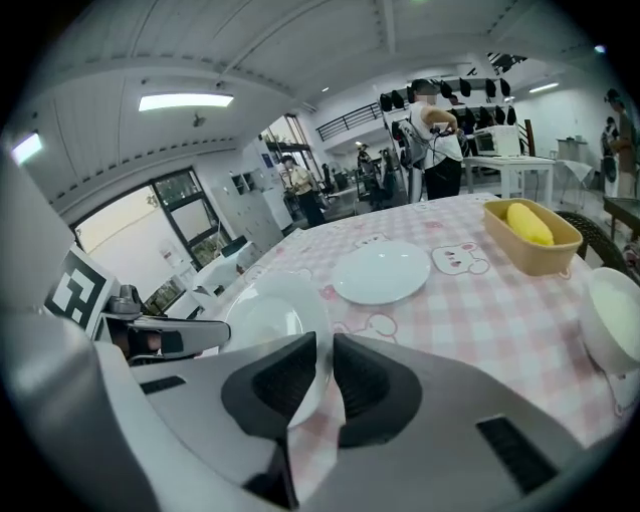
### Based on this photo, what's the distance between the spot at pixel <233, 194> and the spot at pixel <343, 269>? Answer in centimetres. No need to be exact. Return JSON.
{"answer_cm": 327}

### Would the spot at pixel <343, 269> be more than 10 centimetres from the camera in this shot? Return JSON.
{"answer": true}

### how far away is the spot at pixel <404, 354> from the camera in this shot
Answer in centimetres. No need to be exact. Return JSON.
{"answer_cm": 7}

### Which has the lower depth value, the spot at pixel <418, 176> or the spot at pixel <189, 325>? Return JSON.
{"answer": "spot at pixel <189, 325>"}

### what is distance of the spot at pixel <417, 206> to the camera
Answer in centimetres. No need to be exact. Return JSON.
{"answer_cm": 40}

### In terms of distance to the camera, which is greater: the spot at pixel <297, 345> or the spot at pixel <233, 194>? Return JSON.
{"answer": "spot at pixel <233, 194>"}

